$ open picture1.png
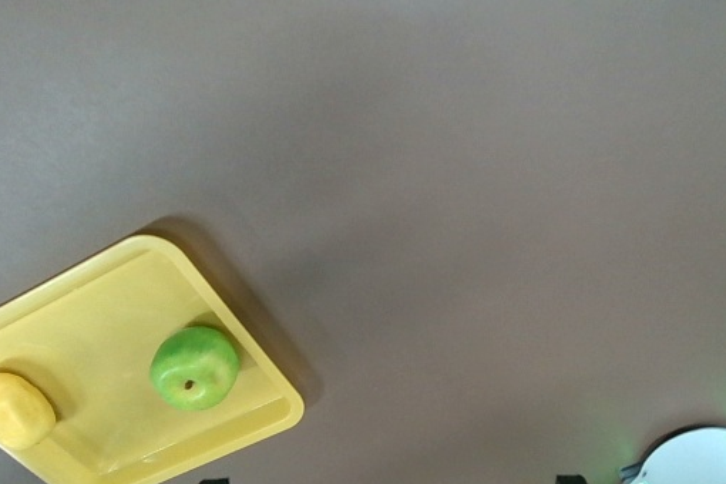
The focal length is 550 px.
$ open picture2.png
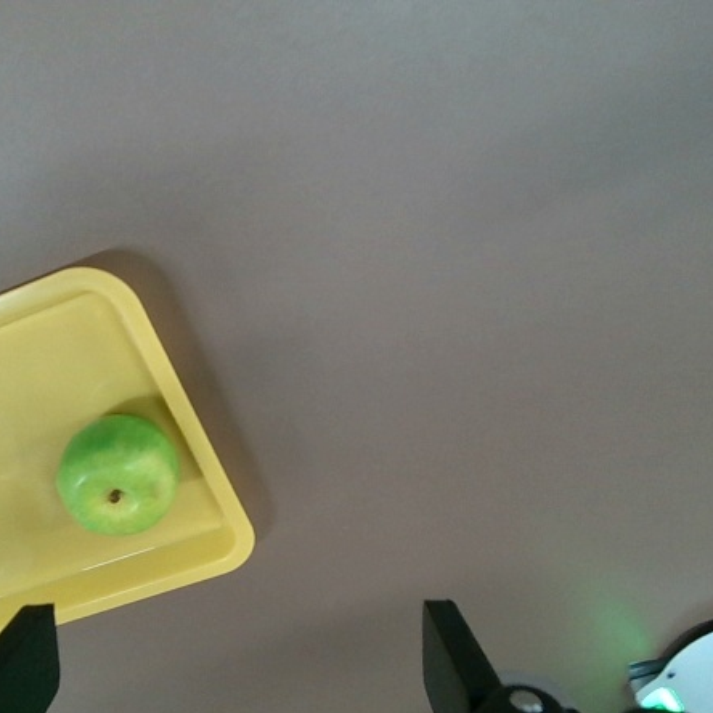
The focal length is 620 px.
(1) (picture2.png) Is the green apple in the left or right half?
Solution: left
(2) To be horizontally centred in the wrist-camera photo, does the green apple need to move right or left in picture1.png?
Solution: right
